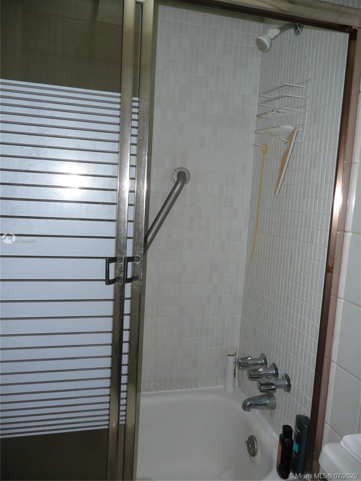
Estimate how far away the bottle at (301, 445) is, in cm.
136.6
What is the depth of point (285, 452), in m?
1.325
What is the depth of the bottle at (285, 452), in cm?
134.4
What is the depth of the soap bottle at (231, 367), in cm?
191.6
